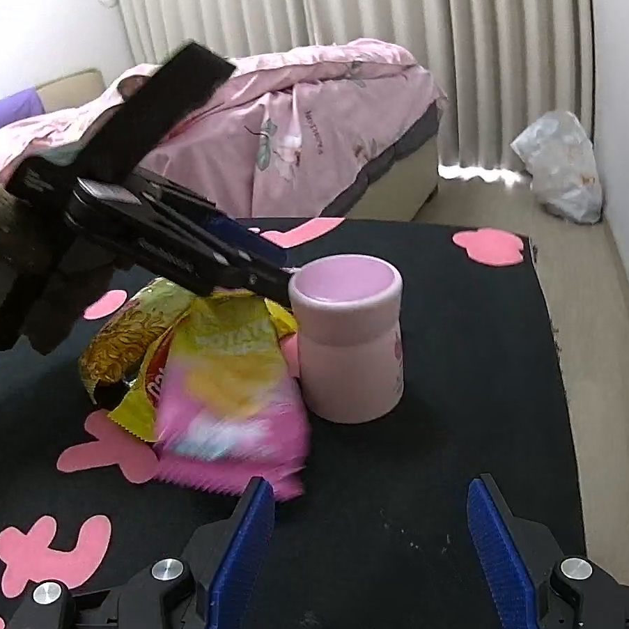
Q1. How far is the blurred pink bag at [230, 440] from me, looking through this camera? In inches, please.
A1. Roughly 6.7 inches.

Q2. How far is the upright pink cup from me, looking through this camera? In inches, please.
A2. Roughly 7.0 inches.

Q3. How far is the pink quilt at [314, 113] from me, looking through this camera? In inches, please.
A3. Roughly 26.7 inches.

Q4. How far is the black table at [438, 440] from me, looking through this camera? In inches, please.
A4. Roughly 7.7 inches.

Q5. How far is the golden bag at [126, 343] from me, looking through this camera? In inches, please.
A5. Roughly 8.6 inches.

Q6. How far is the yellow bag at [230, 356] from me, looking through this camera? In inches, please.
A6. Roughly 7.9 inches.

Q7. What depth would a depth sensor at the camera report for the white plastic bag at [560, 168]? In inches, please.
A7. Roughly 54.1 inches.

